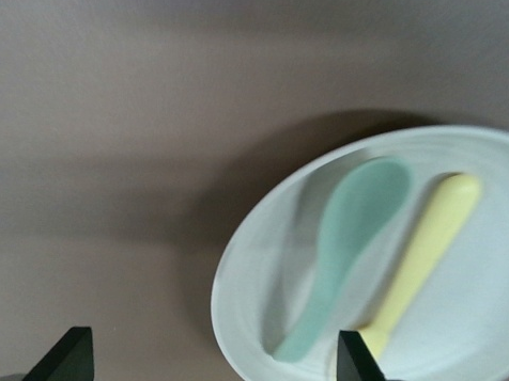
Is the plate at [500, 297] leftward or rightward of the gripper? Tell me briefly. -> Right, that's it.
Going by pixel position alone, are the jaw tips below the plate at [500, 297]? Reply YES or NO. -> YES.
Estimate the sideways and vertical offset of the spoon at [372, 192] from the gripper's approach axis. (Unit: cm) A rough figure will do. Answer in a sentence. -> You'd move 7 cm to the right and 6 cm up.
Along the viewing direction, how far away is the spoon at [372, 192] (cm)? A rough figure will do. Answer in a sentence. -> Its depth is about 18 cm.
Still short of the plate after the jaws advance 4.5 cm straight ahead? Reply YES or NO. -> YES
